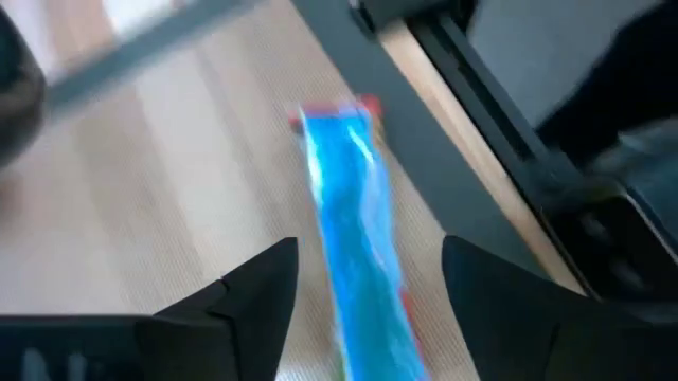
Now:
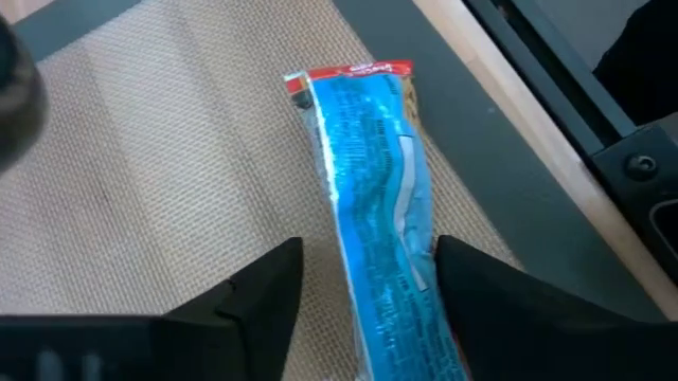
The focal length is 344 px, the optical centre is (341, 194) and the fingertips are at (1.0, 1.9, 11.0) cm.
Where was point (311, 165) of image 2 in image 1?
[305, 178]
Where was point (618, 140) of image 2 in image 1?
[532, 159]
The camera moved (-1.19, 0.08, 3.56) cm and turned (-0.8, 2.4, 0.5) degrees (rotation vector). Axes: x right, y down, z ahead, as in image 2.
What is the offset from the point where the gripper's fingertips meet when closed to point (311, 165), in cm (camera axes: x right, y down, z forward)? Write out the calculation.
In image 1: (305, 178)
Lens distortion: small
Without the rotation = (305, 178) rotated by (0.8, -2.4, -0.5) degrees = (290, 173)
Parallax in x = 290 − 311 = -21 px
Pixels from centre = 290 − 341 = -51 px
Depth = (focal length × move right − pixels from centre × move ahead) / parallax = (344 × (-1.19) − (-51) × 3.56) / (-21) = (-409.36 − (-181.56)) / (-21) = -227.8 / (-21) = 10.8 cm
Right of the camera = (x − centre x) × depth / focal length = (311 − 341) × 10.8 / 344 = -0.9 cm
Down from the camera = (y − centre y) × depth / focal length = (165 − 194) × 10.8 / 344 = -0.9 cm
From the fingertips = (right, down, depth) − fingertips = (-0.9, -0.9, 10.8) − (1.0, 1.9, 11.0) = (-1.9, -2.8, -0.2) cm
Between the fingers? no
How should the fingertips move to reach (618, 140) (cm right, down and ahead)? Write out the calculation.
In image 1: (532, 159)
Lens distortion: small
Without the rotation = (532, 159) rotated by (0.8, -2.4, -0.5) degrees = (514, 153)
Parallax in x = 514 − 618 = -104 px
Pixels from centre = 514 − 341 = 173 px
Depth = (focal length × move right − pixels from centre × move ahead) / parallax = (344 × (-1.19) − 173 × 3.56) / (-104) = (-409.36 − 615.88) / (-104) = -1025.24 / (-104) = 9.9 cm
Right of the camera = (x − centre x) × depth / focal length = (618 − 341) × 9.9 / 344 = 8.0 cm
Down from the camera = (y − centre y) × depth / focal length = (140 − 194) × 9.9 / 344 = -1.6 cm
From the fingertips = (right, down, depth) − fingertips = (8.0, -1.6, 9.9) − (1.0, 1.9, 11.0) = (7.0, -3.5, -1.1) cm
Between the fingers? no
